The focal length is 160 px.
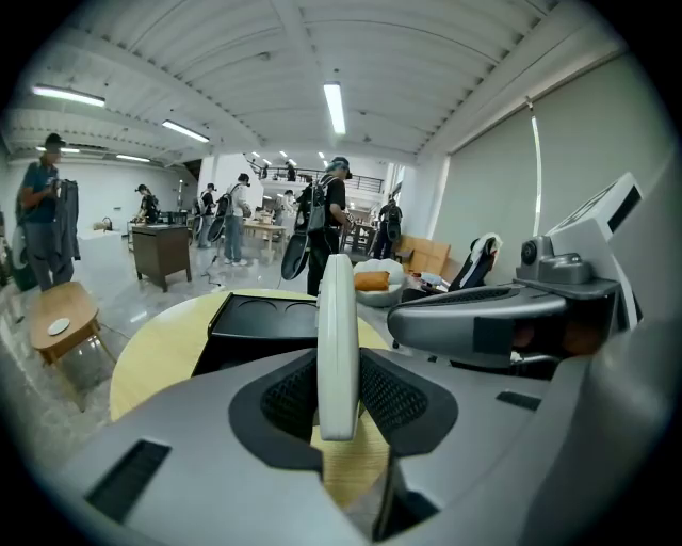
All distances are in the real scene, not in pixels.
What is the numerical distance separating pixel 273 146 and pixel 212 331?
4758 millimetres

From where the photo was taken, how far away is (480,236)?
5.213 feet

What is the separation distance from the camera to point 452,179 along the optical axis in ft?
7.288

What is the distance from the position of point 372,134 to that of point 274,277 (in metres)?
3.521

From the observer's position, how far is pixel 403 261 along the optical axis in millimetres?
3082

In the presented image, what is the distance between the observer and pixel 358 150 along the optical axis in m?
3.339

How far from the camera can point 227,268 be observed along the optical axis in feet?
8.097

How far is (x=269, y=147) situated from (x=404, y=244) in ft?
13.682

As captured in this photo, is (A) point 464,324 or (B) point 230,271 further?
(B) point 230,271

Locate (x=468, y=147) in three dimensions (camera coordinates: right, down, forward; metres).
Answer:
(2.021, -1.950, 1.748)

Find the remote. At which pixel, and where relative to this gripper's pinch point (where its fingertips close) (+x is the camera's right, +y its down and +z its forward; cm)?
(338, 341), offset (-0.9, -1.7, -3.1)

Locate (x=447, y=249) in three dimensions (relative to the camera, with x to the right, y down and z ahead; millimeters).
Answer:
(1462, -310, 1949)

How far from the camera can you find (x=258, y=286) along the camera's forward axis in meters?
2.175

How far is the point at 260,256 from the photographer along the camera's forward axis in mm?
3294

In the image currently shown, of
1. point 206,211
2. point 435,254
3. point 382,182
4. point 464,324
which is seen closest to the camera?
point 464,324

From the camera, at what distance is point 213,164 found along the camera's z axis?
322.2cm

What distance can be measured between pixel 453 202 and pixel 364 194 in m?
2.760

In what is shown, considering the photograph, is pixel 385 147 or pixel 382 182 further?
pixel 382 182
